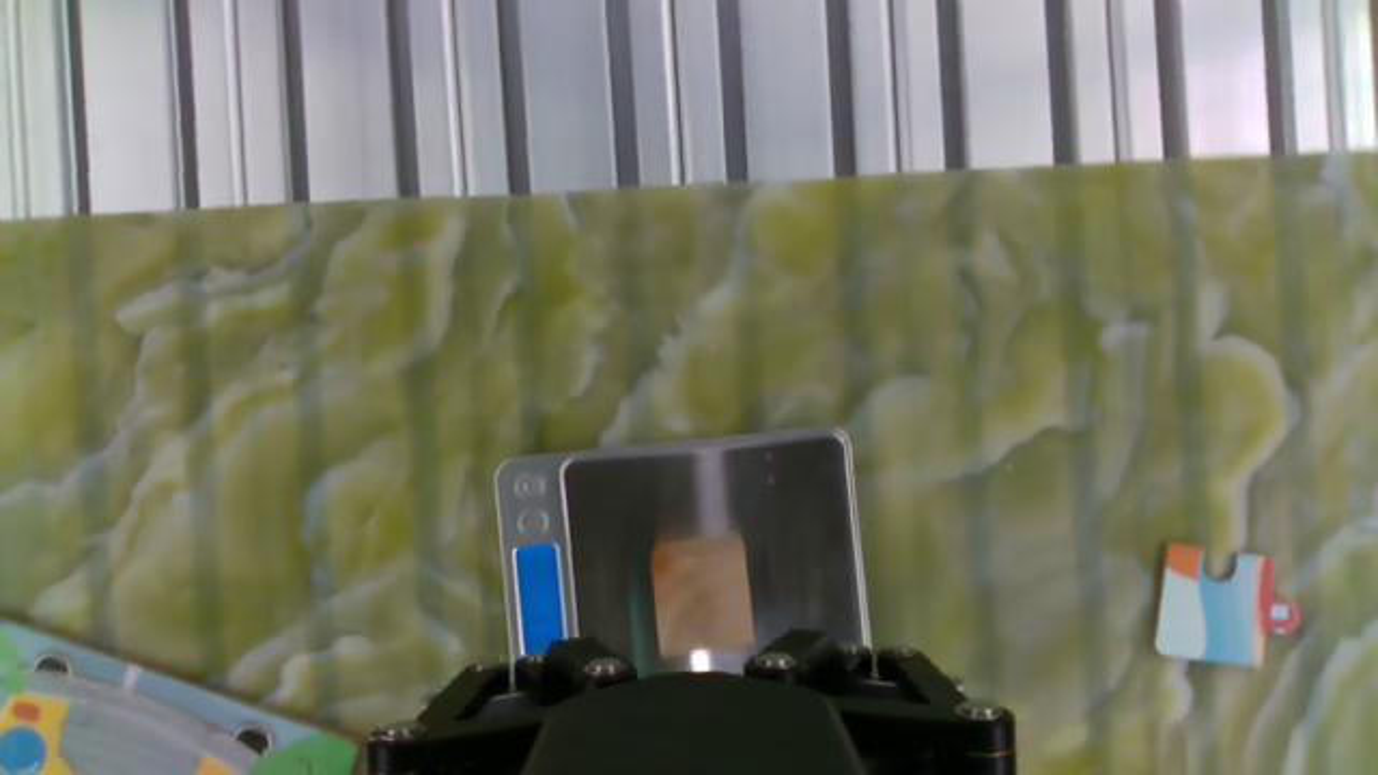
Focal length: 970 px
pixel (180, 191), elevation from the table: 0.0 cm
